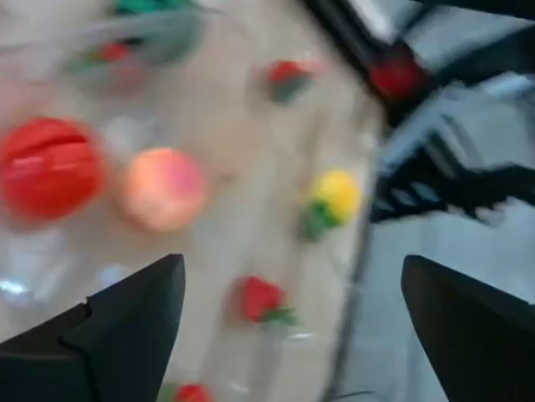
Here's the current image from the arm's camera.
Working up from the photo's lower edge, would the red tomato at 45,165 be met sooner than the strawberry at 263,302?
no
Sweeping your gaze from the left side of the picture, which of the strawberry at 263,302 or the red tomato at 45,165 would you notice later?
the strawberry
Seen from the camera, does reaching the red tomato at 45,165 from its right put the hand between the strawberry at 263,302 and the red tomato at 45,165?
yes
